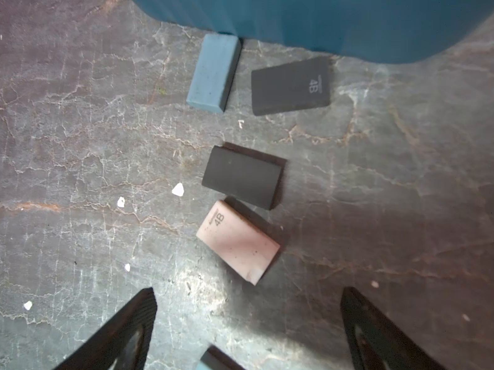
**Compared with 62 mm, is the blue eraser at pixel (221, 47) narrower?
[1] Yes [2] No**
[1] Yes

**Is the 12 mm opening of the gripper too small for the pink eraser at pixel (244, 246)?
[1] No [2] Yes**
[2] Yes

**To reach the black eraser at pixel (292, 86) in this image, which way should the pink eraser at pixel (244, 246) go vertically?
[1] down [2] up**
[2] up

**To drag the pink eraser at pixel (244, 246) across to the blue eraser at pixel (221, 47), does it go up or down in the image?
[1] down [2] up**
[2] up

